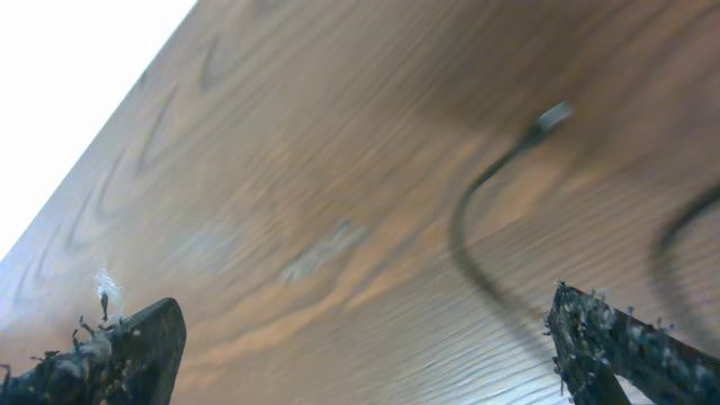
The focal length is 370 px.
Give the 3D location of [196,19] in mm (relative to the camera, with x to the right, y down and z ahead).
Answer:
(-167, -189, 377)

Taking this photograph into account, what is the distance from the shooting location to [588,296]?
17.9 centimetres

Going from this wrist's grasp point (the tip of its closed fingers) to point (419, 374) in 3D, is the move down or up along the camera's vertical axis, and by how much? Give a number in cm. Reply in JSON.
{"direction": "down", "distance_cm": 7.3}

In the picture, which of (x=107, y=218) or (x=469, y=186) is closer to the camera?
(x=469, y=186)

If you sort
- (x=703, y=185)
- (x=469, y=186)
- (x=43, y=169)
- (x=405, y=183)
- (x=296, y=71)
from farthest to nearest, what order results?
(x=43, y=169) → (x=296, y=71) → (x=405, y=183) → (x=469, y=186) → (x=703, y=185)

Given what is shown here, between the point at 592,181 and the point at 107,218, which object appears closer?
the point at 592,181

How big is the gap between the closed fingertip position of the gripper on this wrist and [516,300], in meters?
0.139

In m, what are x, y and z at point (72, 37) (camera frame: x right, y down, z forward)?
(-0.279, -0.160, 0.355)

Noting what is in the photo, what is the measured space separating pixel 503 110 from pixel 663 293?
0.119 metres

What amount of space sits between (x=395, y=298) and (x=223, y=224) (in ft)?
0.589

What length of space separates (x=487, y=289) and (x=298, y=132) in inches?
7.17

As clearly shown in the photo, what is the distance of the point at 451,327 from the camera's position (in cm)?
21.8

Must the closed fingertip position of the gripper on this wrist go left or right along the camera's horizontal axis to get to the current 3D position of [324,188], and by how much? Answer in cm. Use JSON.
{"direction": "left", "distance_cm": 2.4}

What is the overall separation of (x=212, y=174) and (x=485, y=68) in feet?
0.836

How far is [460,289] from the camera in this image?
21.7 cm

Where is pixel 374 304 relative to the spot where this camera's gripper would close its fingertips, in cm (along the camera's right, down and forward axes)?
(1.2, 3.5, 15.1)

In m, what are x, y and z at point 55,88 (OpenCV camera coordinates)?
(-0.328, -0.123, 0.394)

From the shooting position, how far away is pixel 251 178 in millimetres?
317

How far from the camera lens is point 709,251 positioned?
161 millimetres

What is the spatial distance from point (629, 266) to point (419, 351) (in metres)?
0.124

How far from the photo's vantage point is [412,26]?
9.73 inches

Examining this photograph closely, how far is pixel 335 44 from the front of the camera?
28.0cm

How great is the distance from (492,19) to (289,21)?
0.556 feet

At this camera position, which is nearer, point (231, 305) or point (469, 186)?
point (469, 186)

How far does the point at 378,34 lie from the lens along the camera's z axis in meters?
0.261

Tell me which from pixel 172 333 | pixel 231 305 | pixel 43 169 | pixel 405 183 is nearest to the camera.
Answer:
pixel 172 333

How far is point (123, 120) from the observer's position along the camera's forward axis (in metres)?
0.442
